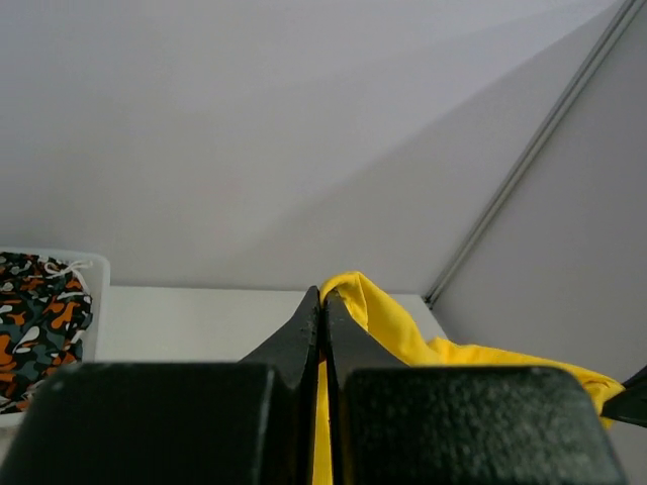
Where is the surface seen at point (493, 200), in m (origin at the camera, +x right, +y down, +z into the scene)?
(0.476, -0.118, 1.093)

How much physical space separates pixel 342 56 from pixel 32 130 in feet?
1.752

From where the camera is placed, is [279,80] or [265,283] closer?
[279,80]

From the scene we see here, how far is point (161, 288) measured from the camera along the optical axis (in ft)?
3.017

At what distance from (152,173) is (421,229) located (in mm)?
690

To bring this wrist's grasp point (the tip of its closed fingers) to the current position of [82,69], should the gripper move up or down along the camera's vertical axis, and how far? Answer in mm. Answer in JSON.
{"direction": "up", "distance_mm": 284}

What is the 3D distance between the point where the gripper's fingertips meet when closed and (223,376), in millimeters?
116

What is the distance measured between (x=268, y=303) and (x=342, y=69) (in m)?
0.576

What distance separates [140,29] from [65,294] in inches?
18.95

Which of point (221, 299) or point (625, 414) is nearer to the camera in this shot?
point (625, 414)

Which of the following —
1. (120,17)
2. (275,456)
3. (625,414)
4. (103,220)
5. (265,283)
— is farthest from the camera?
(265,283)

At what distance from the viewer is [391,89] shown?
78.6 centimetres

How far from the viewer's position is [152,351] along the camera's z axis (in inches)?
30.72

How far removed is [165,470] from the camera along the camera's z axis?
0.094 ft

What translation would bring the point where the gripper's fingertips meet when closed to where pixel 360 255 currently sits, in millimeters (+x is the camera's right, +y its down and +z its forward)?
(102, 15, 921)

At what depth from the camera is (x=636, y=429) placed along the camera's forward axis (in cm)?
77.0

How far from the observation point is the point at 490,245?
3.671 feet

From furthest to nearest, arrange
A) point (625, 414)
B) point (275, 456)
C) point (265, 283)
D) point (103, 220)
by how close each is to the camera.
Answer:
point (265, 283) → point (103, 220) → point (625, 414) → point (275, 456)

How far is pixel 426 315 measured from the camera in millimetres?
1201

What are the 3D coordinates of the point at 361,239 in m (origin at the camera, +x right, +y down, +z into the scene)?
(0.099, -0.008, 1.034)

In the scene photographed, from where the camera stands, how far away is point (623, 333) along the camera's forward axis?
80.4cm

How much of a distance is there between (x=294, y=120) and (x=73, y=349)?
0.575m

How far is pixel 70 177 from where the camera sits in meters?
0.696

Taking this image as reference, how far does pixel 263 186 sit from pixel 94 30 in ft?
1.258

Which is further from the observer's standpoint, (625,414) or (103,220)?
(103,220)

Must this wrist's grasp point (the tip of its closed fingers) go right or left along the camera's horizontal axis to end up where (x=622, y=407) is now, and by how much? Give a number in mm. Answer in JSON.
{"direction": "right", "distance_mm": 268}

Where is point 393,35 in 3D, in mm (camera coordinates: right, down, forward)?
(129, -381, 719)
